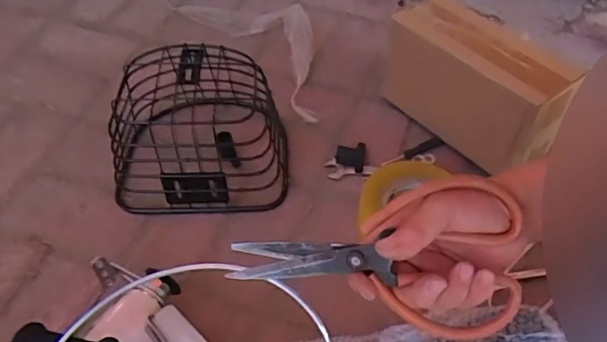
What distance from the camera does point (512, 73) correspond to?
0.610 m

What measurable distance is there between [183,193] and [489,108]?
1.389 ft

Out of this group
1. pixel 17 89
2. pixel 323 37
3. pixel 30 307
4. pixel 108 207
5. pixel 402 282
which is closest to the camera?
pixel 402 282

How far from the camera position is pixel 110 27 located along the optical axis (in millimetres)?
918

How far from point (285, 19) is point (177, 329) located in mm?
591

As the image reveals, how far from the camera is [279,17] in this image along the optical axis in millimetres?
938

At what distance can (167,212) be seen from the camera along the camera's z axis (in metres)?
0.724

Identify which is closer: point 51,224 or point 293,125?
point 51,224

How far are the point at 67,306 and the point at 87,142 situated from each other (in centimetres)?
26.2

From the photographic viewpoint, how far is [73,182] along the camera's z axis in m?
0.760

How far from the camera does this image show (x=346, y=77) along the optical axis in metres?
0.882

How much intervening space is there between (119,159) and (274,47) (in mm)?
360

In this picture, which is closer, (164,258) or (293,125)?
(164,258)

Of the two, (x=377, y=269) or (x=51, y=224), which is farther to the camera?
(x=51, y=224)

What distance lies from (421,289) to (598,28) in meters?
0.819

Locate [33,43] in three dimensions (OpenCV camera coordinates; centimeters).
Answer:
(-44.8, -21.4, 88.5)

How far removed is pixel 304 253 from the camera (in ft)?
1.170

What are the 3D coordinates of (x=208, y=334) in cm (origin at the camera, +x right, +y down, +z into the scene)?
(-10.4, 18.3, 58.7)

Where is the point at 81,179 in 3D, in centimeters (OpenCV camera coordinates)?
(-31.8, 1.2, 76.6)

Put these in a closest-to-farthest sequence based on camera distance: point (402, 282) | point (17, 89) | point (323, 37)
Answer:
point (402, 282) < point (17, 89) < point (323, 37)

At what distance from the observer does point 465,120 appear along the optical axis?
703 millimetres

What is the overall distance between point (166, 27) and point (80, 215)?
39.3 cm

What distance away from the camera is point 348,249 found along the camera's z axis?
0.349 m
